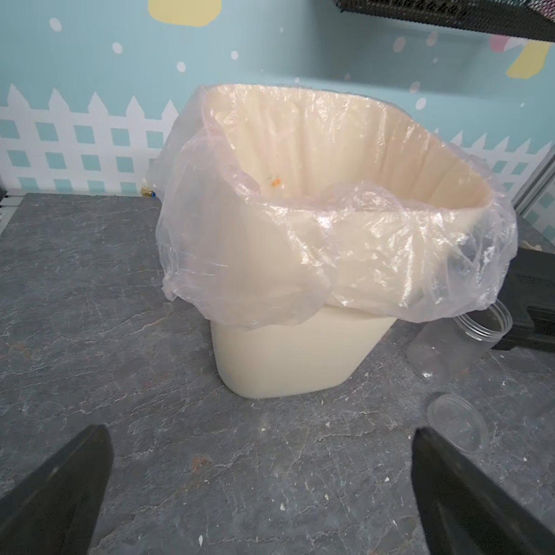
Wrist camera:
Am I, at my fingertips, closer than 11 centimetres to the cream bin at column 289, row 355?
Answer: no
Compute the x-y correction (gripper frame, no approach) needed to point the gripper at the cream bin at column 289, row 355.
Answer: right: 3.0 centimetres / down: 10.9 centimetres
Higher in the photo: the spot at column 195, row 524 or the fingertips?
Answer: the fingertips
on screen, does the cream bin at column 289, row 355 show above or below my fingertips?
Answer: above
